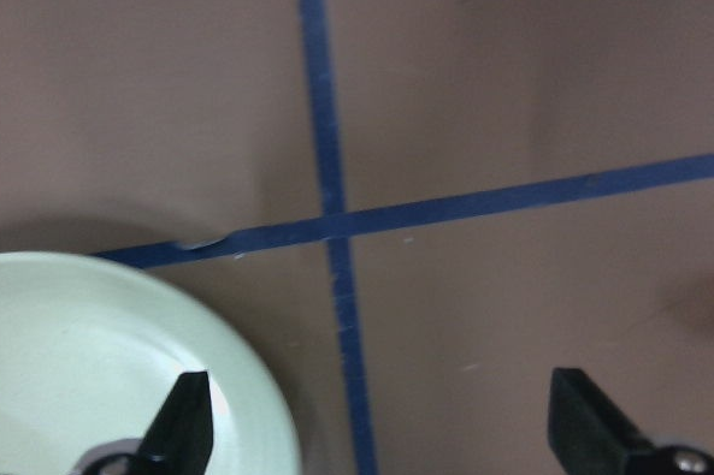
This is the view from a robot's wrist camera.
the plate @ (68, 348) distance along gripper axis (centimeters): 6.8
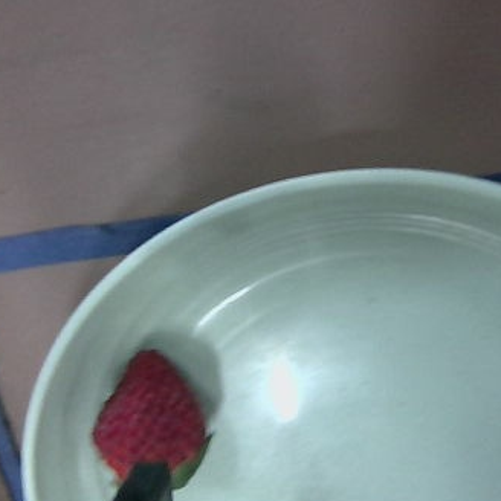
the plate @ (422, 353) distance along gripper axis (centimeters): 5.0
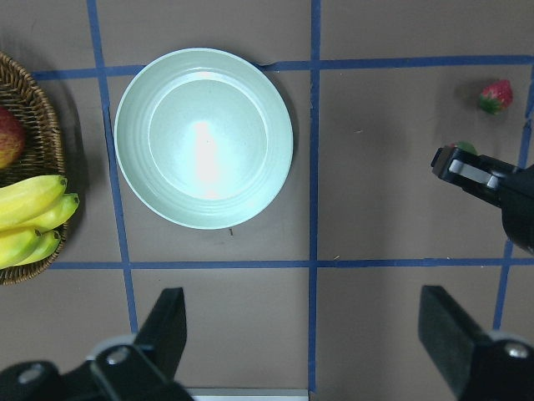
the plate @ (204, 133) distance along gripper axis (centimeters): 29.8
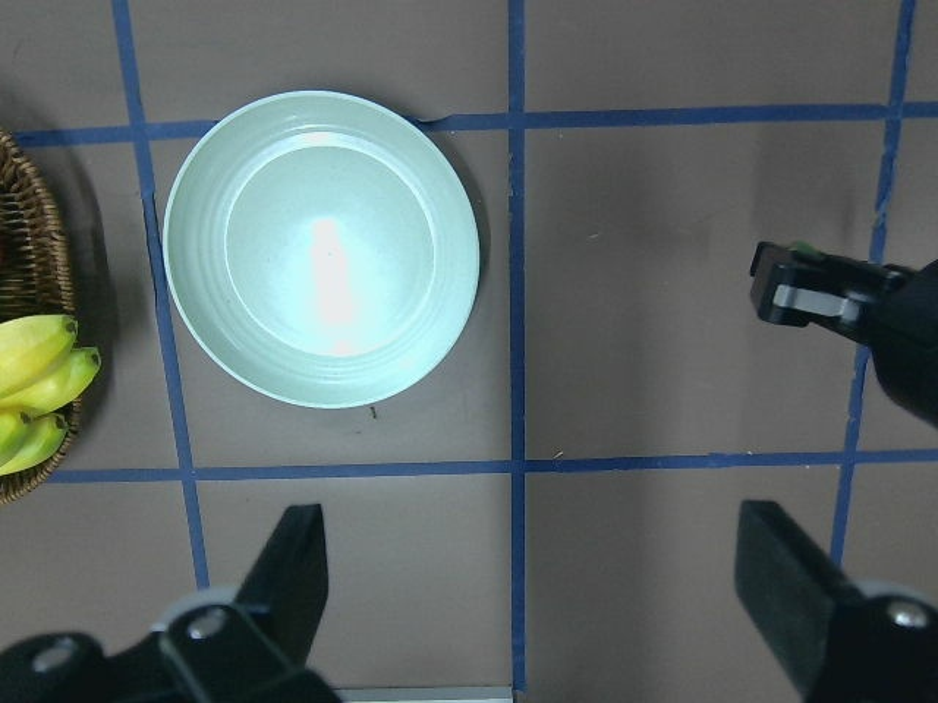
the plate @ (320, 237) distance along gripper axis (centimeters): 29.7
